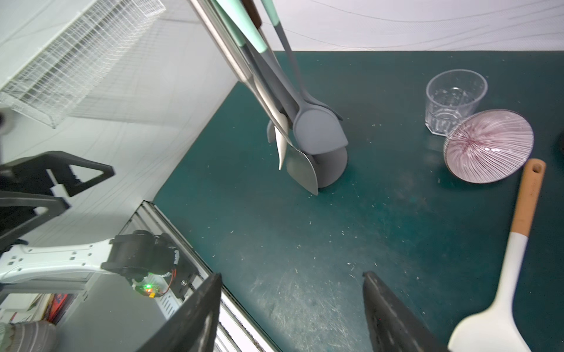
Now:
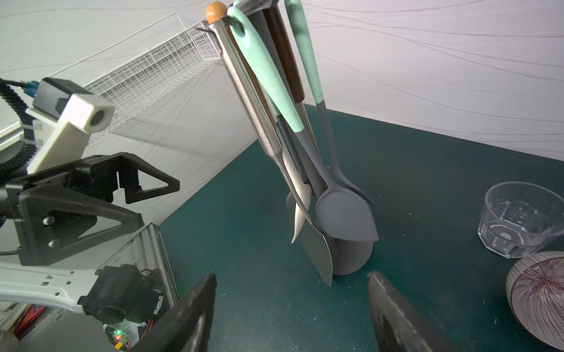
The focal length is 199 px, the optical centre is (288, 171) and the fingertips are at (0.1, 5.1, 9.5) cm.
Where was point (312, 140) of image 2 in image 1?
[277, 63]
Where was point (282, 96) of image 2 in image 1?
[241, 16]
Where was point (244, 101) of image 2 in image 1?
[207, 29]
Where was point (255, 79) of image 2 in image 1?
[213, 4]
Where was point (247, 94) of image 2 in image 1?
[210, 21]
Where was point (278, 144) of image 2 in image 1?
[248, 69]
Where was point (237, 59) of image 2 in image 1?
out of view
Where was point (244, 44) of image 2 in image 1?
out of view
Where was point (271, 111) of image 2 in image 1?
[234, 38]
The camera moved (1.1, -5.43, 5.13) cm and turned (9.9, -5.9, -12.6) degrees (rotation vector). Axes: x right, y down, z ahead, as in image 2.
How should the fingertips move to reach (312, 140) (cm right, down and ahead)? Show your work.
Same point in image 1: (277, 63)
Lens distortion: small, but non-square pixels can throw off triangulation
Estimated depth ~ 25.4 cm
Right of the camera ~ 3.1 cm
Down from the camera ~ -3.7 cm
From the fingertips = (right, down, depth) - fingertips = (3.1, -3.7, 25.4) - (0.1, 5.1, 9.5) = (3.0, -8.8, 15.9) cm
Between the fingers? no
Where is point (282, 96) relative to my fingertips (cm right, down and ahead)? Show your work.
Same point in image 1: (241, 16)
Lens distortion: small, but non-square pixels can throw off triangulation
Estimated depth ~ 18.0 cm
Right of the camera ~ -0.6 cm
Down from the camera ~ -6.3 cm
From the fingertips = (right, down, depth) - fingertips = (-0.6, -6.3, 18.0) - (0.1, 5.1, 9.5) = (-0.7, -11.4, 8.5) cm
Between the fingers? no
